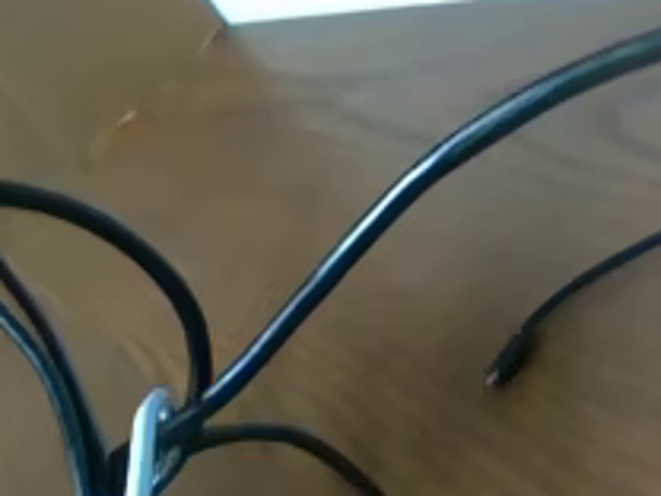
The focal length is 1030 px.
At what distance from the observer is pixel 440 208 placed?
586 millimetres

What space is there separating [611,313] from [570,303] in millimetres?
22

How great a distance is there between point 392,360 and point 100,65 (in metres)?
0.635

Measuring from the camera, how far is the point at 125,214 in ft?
2.830

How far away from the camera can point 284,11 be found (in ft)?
3.221

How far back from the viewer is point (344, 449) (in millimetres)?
477

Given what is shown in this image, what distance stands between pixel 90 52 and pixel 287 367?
23.00 inches

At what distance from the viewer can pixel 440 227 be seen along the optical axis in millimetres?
570

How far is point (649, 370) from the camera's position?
41.4 cm

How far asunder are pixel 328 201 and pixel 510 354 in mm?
227

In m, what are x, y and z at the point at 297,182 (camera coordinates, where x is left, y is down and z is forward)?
(0.026, -0.044, 0.712)

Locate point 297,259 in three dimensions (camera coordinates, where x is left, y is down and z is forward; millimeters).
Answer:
(23, 7, 635)

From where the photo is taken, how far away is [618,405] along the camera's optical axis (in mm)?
411

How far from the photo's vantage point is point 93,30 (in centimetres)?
102.3

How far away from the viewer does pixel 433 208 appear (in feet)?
1.929

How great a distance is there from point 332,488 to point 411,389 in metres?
0.058

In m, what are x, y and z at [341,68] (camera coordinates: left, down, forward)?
(-0.004, -0.136, 0.809)
